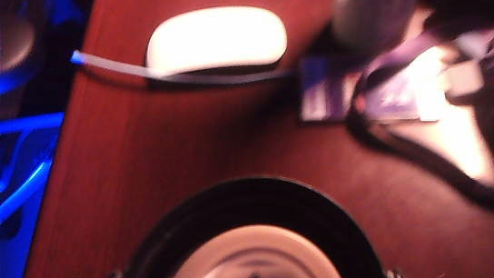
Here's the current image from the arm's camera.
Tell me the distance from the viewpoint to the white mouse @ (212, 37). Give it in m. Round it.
Estimated at 0.34 m.

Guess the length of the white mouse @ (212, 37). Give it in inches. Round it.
That's around 5 in.

